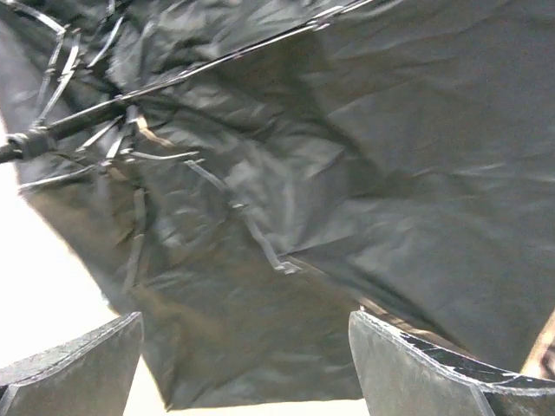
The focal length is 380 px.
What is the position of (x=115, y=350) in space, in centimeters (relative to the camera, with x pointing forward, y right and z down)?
(10.8, -4.8, 4.2)

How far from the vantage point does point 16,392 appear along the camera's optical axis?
0.197 ft

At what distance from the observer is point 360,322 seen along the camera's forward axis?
0.131 m

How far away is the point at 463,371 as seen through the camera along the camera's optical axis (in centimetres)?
8.2

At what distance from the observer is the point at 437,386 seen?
80mm

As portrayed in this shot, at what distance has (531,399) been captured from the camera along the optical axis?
0.055 m

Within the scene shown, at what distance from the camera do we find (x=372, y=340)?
0.387 ft

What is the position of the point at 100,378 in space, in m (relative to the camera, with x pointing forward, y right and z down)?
(0.096, -0.047, 0.045)

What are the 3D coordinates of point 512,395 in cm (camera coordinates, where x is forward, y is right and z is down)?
(5.9, 3.6, 2.9)

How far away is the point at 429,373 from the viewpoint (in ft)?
0.271

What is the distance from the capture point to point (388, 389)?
0.341ft

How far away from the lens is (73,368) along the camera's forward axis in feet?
0.265
